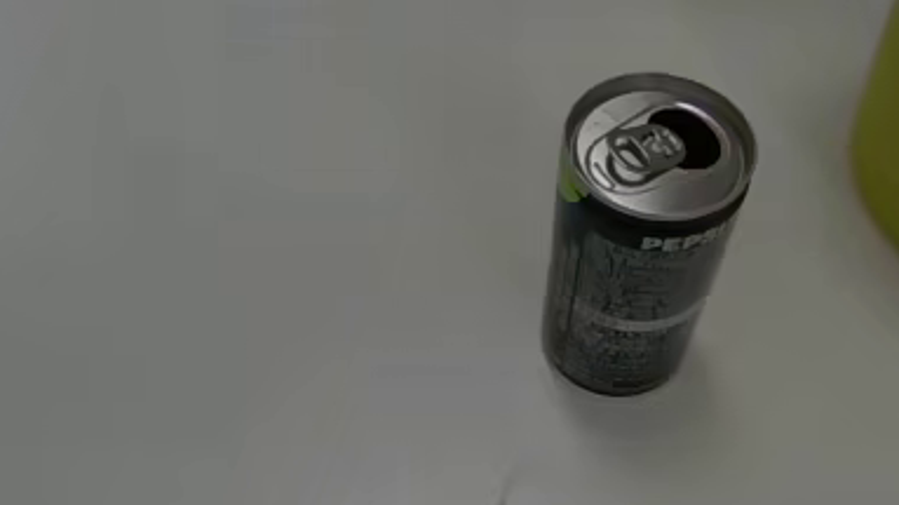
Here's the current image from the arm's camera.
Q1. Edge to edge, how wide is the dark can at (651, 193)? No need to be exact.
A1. about 5 centimetres

